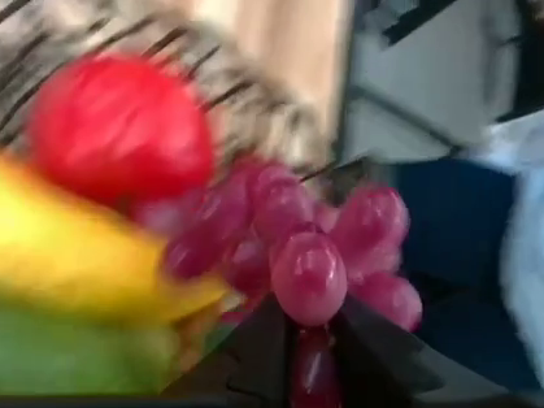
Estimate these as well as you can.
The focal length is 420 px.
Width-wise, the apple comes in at 7.0 cm.
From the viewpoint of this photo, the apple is 16.0 cm away.
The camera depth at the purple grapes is 8.2 cm.
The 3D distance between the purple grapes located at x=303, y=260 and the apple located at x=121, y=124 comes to 11.1 cm.
